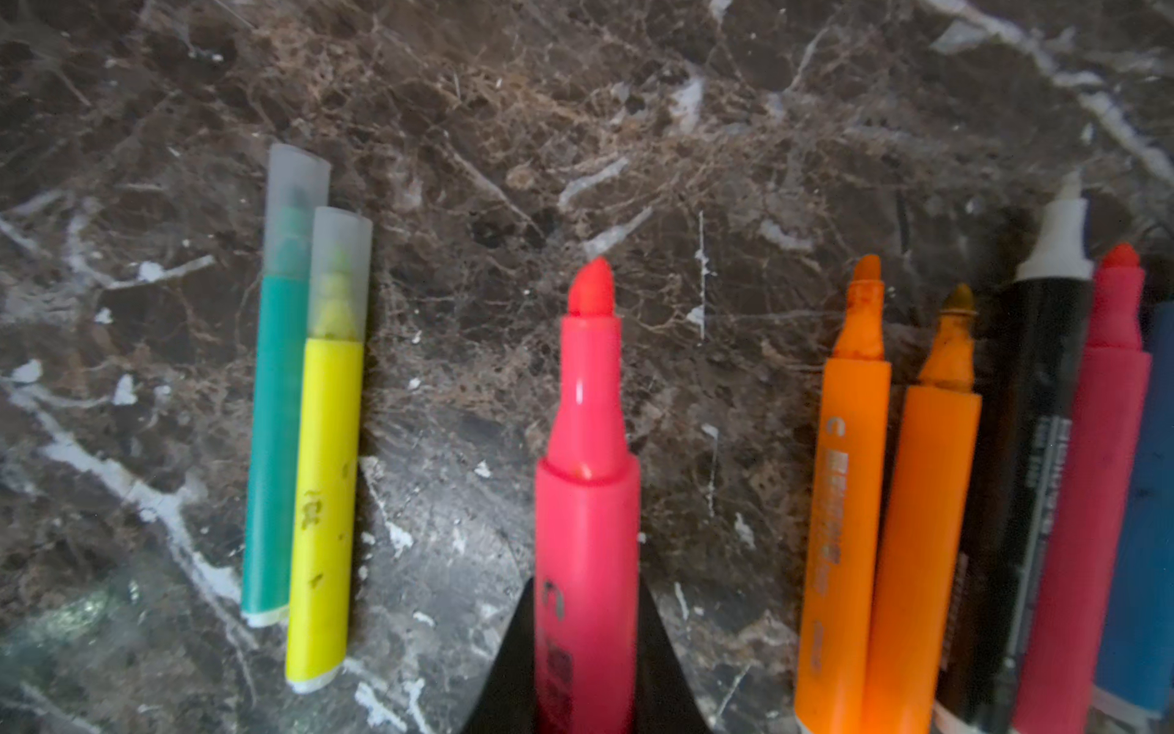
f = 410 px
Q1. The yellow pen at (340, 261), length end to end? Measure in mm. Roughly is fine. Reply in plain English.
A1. At full length, the yellow pen at (340, 261) measures close to 131 mm.

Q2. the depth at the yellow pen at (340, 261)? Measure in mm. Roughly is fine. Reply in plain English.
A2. From where the picture was taken, the yellow pen at (340, 261) is about 120 mm away.

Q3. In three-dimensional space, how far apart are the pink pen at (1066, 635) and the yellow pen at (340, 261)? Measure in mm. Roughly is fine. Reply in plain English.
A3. The vector from the pink pen at (1066, 635) to the yellow pen at (340, 261) has a length of 209 mm.

